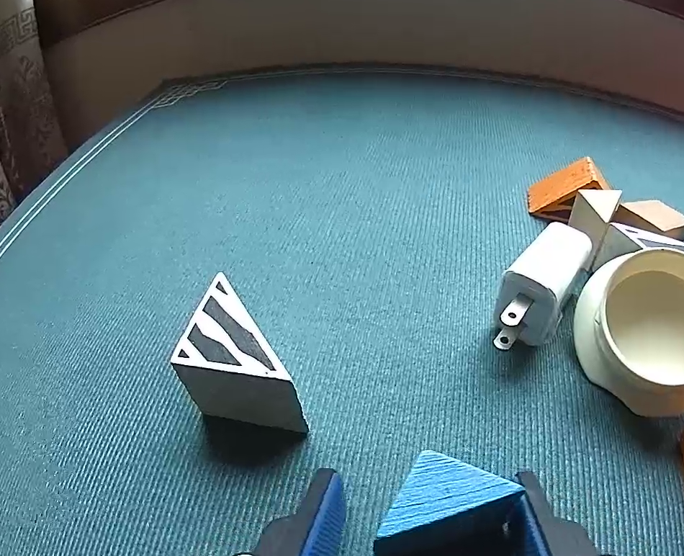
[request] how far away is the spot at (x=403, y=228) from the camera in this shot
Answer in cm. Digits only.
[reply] 21.1
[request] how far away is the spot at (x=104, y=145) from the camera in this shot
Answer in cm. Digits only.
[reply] 36.4
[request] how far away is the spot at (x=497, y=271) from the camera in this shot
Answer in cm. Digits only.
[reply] 18.4
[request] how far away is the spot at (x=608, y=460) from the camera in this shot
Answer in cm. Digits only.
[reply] 11.3
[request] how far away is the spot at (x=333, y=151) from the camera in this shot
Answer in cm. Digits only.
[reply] 28.2
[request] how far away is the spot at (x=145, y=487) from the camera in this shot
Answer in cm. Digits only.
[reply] 12.3
